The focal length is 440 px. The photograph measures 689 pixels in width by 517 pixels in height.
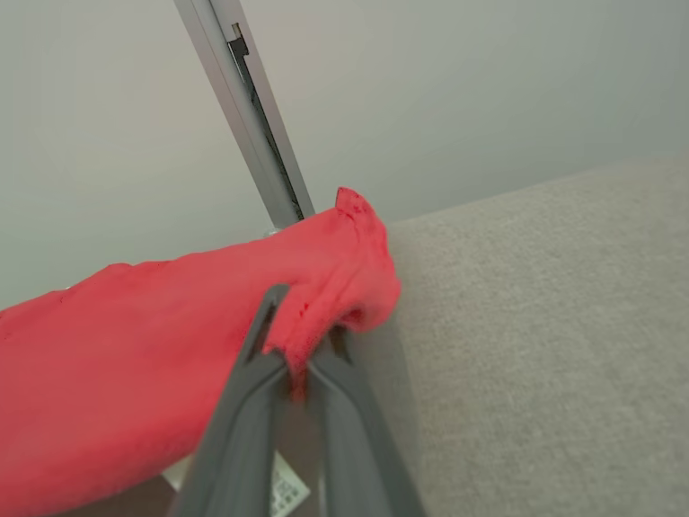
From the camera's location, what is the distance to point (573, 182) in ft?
1.033

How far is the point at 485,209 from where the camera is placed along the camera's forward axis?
0.311 metres

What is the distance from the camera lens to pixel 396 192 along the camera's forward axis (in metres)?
0.604

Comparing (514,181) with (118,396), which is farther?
(514,181)

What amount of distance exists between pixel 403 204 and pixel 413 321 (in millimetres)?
403

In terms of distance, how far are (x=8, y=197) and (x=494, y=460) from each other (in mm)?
707

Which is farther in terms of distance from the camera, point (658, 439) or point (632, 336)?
point (632, 336)

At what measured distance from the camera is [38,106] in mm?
519

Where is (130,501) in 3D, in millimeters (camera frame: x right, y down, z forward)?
(-92, 105, 175)

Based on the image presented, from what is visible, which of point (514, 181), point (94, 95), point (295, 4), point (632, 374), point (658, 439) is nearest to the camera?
point (658, 439)

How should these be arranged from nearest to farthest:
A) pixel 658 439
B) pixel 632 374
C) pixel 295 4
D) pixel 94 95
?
pixel 658 439, pixel 632 374, pixel 295 4, pixel 94 95

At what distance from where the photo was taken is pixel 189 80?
0.514 metres

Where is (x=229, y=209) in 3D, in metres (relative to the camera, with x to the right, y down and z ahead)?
(-0.163, -0.069, 0.608)

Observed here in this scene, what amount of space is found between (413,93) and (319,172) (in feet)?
0.493

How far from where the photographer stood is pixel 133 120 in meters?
0.535

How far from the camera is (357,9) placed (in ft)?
1.581

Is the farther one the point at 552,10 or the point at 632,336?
the point at 552,10

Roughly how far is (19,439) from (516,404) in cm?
20.7

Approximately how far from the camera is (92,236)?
62.4 cm

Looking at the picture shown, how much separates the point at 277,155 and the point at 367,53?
0.171 m

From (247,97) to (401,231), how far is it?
0.329 m

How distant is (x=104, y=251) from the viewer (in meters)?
0.638

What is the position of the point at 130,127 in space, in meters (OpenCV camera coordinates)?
(-0.274, -0.169, 0.540)
